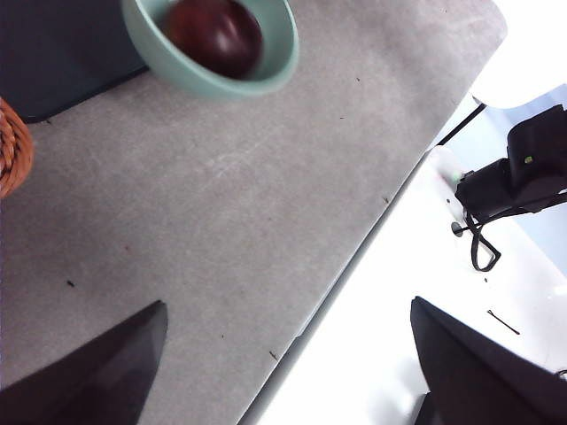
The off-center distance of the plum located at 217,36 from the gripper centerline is 5.3 cm left.
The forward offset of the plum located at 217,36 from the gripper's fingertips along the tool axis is 21.0 cm.
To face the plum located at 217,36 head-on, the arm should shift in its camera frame up.
